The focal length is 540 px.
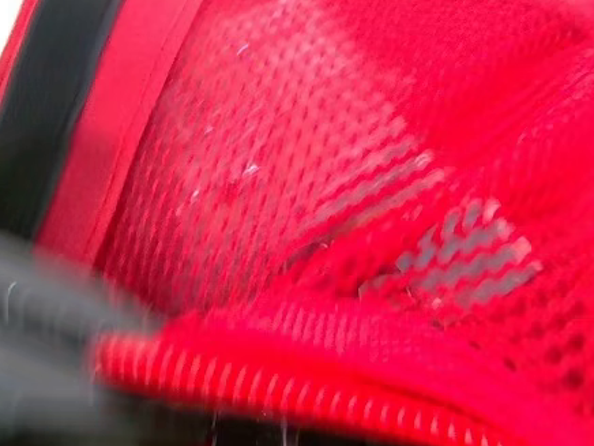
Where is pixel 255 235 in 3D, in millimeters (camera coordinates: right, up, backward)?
(-7, -2, -93)

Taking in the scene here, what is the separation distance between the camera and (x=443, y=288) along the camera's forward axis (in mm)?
83

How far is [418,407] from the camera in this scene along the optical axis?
57mm

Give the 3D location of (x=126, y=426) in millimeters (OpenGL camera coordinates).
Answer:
(-19, -23, -58)

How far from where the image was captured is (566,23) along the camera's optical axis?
130 millimetres

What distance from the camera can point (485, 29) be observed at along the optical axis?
126 mm

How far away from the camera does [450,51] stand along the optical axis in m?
0.122

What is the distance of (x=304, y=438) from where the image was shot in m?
0.061

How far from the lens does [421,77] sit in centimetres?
11.7

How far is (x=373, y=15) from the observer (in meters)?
0.128

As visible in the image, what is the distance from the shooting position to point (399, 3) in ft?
0.427
